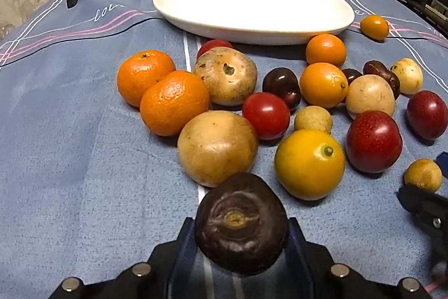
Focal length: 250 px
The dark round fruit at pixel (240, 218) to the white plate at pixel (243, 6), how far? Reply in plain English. The straight-line distance between the dark round fruit at pixel (240, 218) and the white plate at pixel (243, 6) is 292 millimeters.
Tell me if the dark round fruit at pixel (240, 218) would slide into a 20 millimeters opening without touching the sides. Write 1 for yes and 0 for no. 0
